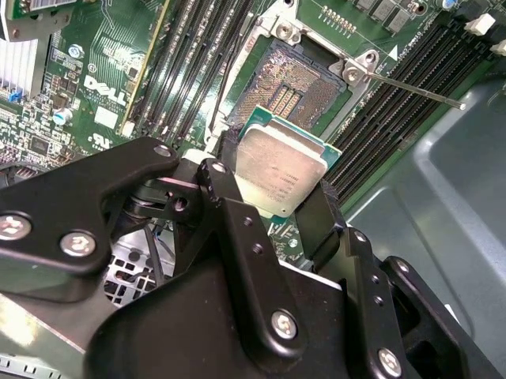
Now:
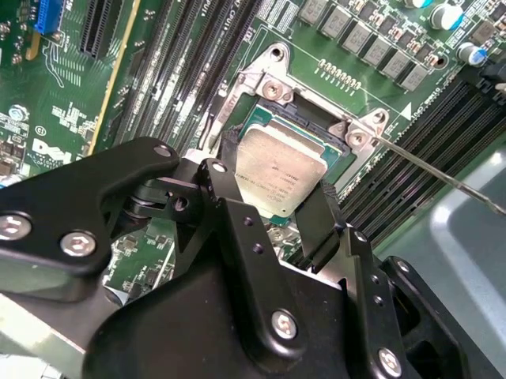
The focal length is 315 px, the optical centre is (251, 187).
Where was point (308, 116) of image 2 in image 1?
[312, 56]
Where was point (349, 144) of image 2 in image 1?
[345, 80]
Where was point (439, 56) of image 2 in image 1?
[420, 3]
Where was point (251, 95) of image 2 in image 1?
[267, 37]
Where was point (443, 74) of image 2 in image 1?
[423, 19]
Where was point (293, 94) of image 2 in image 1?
[301, 35]
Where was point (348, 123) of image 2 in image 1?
[345, 61]
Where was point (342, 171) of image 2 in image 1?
[340, 107]
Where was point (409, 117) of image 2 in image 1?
[396, 58]
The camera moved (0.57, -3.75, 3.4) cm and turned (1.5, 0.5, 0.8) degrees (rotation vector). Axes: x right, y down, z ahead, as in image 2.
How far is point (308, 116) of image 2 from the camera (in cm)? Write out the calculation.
Match in image 1: (312, 56)
Lens distortion: small
With the camera's turn undone = (312, 56) rotated by (-1.5, -0.5, -0.8) degrees = (307, 65)
Shift in y = 65 - 116 = -51 px
Pixels from centre = 65 - 187 = -122 px
Depth = (focal length · move down - pixels from centre · move ahead) / shift = (315 · (-3.75) - (-122) · 3.4) / (-51) = (-1181.25 - (-414.8)) / (-51) = -766.45 / (-51) = 15.0 cm
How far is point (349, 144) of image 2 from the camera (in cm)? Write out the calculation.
Match in image 1: (345, 80)
Lens distortion: small
With the camera's turn undone = (345, 80) rotated by (-1.5, -0.5, -0.8) degrees = (340, 88)
Shift in y = 88 - 144 = -56 px
Pixels from centre = 88 - 187 = -99 px
Depth = (focal length · move down - pixels from centre · move ahead) / shift = (315 · (-3.75) - (-99) · 3.4) / (-56) = (-1181.25 - (-336.6)) / (-56) = -844.65 / (-56) = 15.1 cm
